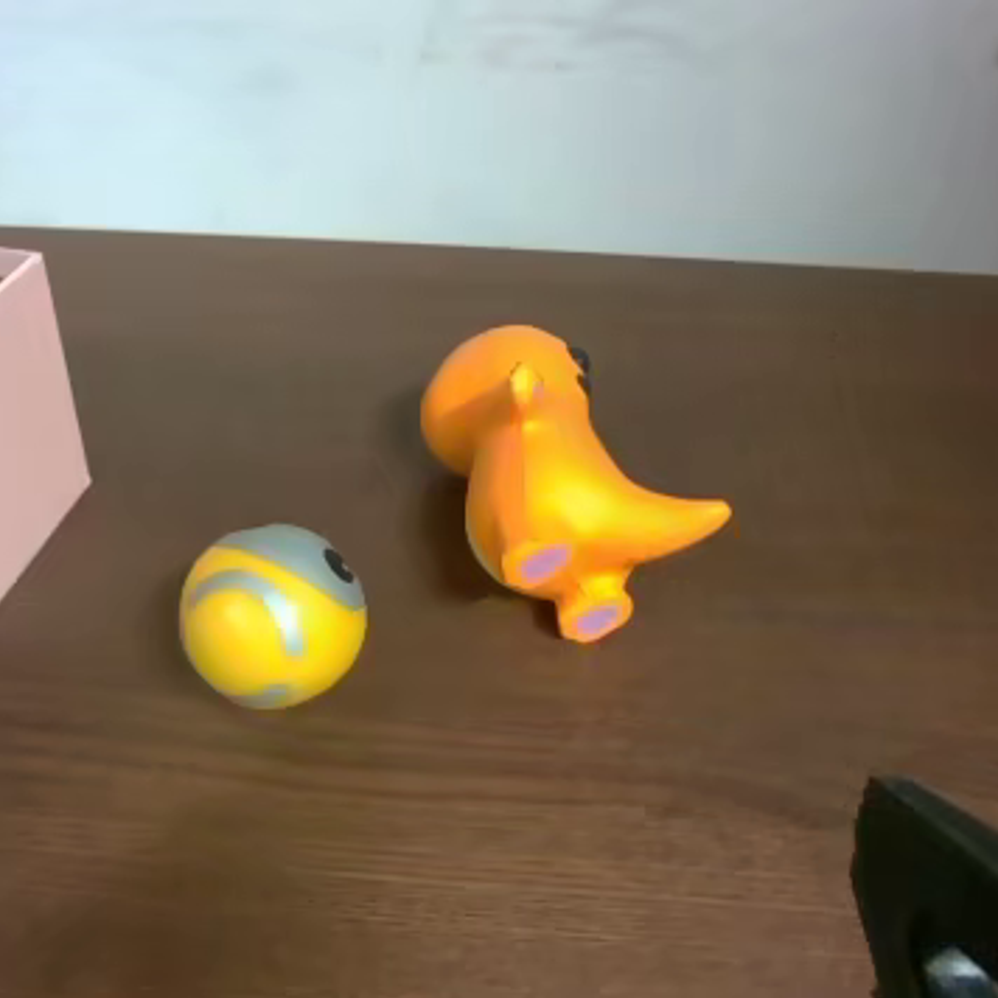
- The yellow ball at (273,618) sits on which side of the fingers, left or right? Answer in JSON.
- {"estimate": "left"}
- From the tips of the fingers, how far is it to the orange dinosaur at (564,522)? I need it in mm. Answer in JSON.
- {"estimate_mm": 224}
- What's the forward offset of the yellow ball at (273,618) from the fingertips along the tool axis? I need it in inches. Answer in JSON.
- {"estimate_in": 6.5}
